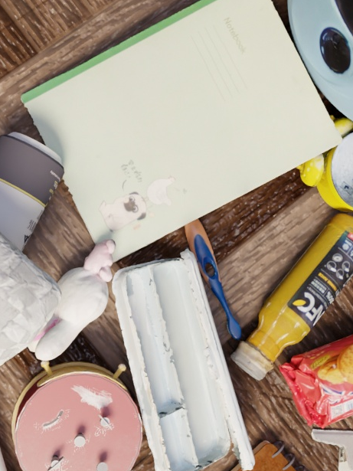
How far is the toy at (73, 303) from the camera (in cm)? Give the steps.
Opposite edges: (112, 263), (29, 347)
Actual size: about 10.9 cm
Size in the image = sqrt((112 - 29)^2 + (347 - 263)^2) = 118 px
Focal length: about 700 px
Distance = focal length * actual size / size in the image = 700 * 10.9 / 118 = 64.7 cm
